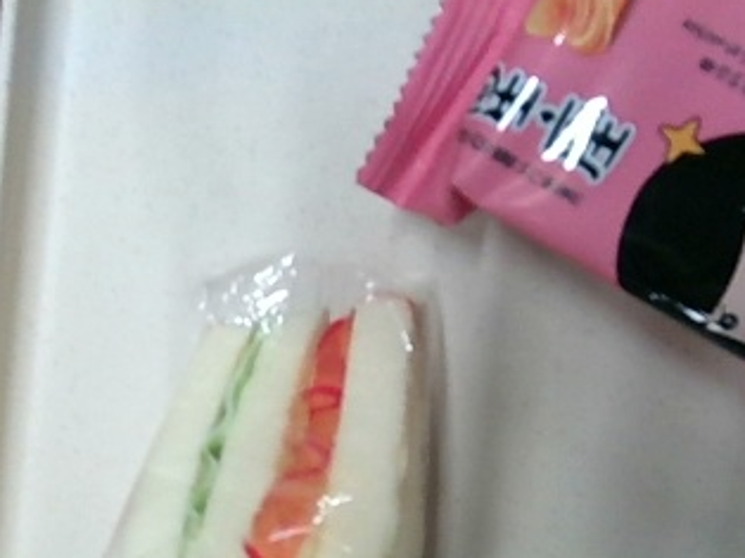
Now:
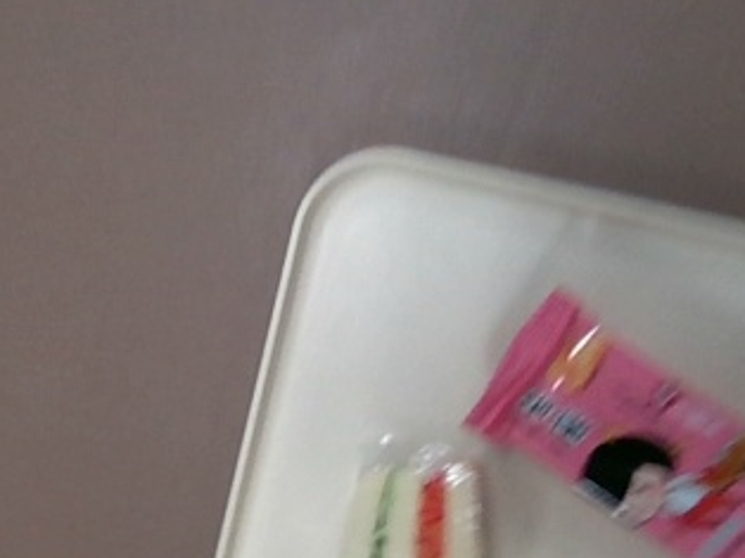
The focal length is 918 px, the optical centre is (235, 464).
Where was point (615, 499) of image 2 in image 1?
[704, 300]
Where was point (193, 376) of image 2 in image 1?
out of view
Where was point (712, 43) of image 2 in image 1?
out of view
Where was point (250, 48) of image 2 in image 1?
out of view
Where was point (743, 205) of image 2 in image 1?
out of view
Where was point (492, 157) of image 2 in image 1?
out of view
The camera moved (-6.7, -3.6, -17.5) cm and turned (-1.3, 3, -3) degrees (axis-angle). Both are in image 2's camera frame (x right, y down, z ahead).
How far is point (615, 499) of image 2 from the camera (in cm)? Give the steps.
Match in image 1: (704, 300)
Lens distortion: small
Corrected for the turn = (704, 300) rotated by (1.3, -3, 3) degrees = (655, 306)
Shift in y = 306 - 499 = -193 px
Pixels from centre = 306 - 464 = -158 px
Depth = (focal length × move down - pixels from centre × move ahead) / shift = (918 × (-3.6) - (-158) × (-17.5)) / (-193) = (-3304.8 - 2765) / (-193) = -6069.8 / (-193) = 31.4 cm
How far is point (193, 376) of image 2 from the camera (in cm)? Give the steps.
Match in image 1: out of view, so can't triangulate
Depth ≈ 38.0 cm
